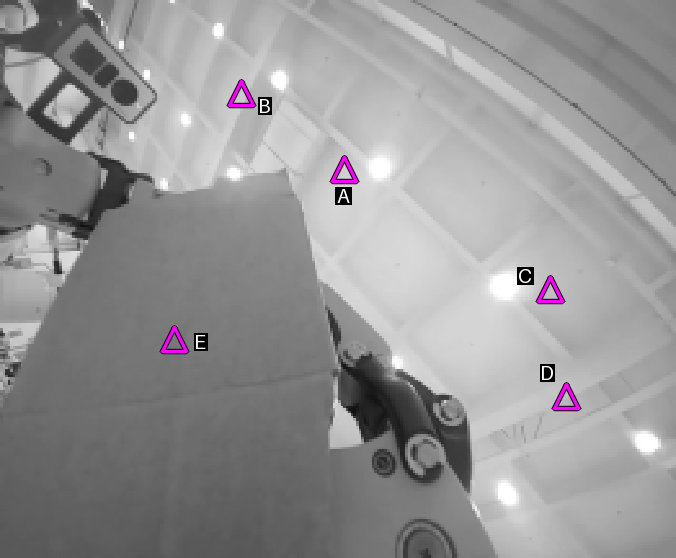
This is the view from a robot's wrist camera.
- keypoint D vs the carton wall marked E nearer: the carton wall marked E
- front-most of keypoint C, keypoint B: keypoint C
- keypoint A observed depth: 562 centimetres
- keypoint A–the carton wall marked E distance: 615 centimetres
